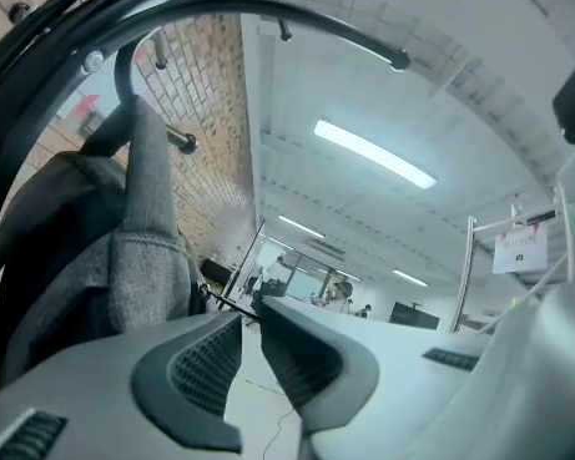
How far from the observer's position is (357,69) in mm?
1160

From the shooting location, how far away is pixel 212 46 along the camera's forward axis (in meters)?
0.645

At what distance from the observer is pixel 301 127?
2.020 meters

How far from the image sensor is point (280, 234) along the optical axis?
4407 millimetres

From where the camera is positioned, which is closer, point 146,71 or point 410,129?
point 146,71

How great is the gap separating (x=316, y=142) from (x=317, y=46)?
3.788 ft

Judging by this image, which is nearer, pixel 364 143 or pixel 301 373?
pixel 301 373

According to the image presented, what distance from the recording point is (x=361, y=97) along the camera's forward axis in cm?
140.0

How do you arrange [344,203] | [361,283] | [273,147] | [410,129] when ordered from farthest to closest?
[361,283]
[344,203]
[273,147]
[410,129]

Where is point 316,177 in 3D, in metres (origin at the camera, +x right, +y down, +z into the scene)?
(0.466, -0.817, 2.933)

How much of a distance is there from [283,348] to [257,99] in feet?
6.414

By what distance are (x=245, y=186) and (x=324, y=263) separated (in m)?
2.719

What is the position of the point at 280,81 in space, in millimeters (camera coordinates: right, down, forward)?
(-14, -1402, 1492)

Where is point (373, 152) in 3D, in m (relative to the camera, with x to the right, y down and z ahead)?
(0.711, -0.603, 1.429)

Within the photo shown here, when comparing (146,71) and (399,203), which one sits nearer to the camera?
(146,71)

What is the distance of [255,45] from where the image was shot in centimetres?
97.9

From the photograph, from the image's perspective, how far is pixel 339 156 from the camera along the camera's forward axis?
7.439 ft

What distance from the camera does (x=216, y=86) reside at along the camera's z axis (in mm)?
867

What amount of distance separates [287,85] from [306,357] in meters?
2.022

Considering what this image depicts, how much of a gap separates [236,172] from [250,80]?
0.987m

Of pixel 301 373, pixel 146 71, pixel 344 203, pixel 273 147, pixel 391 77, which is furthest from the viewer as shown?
pixel 344 203

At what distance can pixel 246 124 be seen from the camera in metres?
1.563

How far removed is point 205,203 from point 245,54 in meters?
1.237
